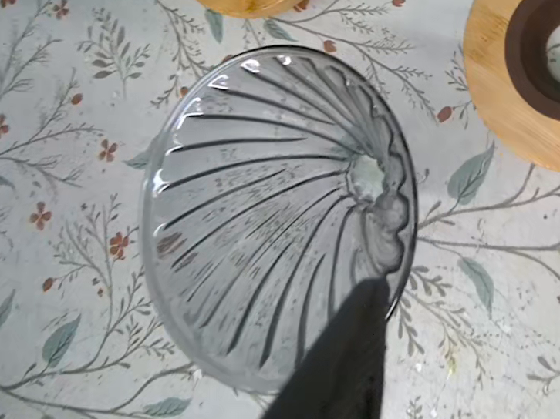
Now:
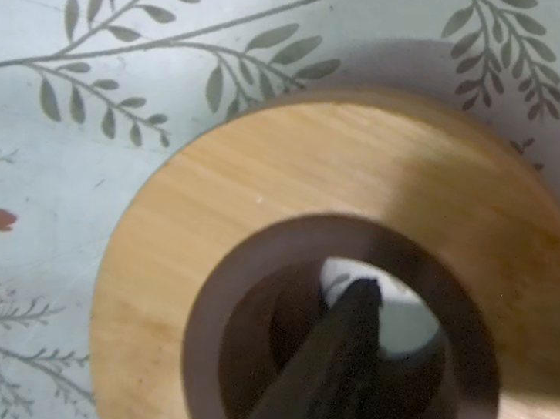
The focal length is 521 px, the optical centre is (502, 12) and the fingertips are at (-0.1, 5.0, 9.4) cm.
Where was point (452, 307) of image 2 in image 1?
out of view
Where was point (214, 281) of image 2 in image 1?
[525, 1]
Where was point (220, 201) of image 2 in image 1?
out of view
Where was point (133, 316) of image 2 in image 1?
[486, 11]
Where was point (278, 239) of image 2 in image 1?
out of view
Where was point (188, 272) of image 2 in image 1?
out of view
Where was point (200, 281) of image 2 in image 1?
out of view
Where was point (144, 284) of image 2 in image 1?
out of view
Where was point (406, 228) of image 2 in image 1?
out of view
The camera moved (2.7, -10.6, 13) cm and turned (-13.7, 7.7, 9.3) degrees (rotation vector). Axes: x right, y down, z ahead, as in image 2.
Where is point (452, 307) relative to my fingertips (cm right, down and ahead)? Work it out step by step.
In image 1: out of view, so can't triangulate
Depth by eye ≈ 9.2 cm
Right of the camera ≈ -0.9 cm
Down from the camera ≈ 4.9 cm
Offset = (right, down, depth) - fingertips = (-0.9, 4.9, 9.2) - (-0.1, 5.0, 9.4) = (-0.8, -0.1, -0.2) cm
Would closing now pinch that exact spot? yes
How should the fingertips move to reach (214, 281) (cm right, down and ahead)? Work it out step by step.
In image 1: (525, 1)
Lens distortion: small
With the camera's turn undone = (525, 1) rotated by (13.7, -7.7, -9.3) degrees = (442, -125)
Shift in y = -125 - 281 = -406 px
Pixels from centre = -125 - 12 = -137 px
Depth = (focal length * move down - pixels from centre * move ahead) / shift = (521 * (-10.6) - (-137) * 13) / (-406) = (-5522.6 - (-1781)) / (-406) = -3741.6 / (-406) = 9.2 cm
Right of the camera ≈ -5.1 cm
Down from the camera ≈ 4.5 cm
Offset = (right, down, depth) - fingertips = (-5.1, 4.5, 9.2) - (-0.1, 5.0, 9.4) = (-5.0, -0.5, -0.2) cm
Would closing now pinch that exact spot? maybe
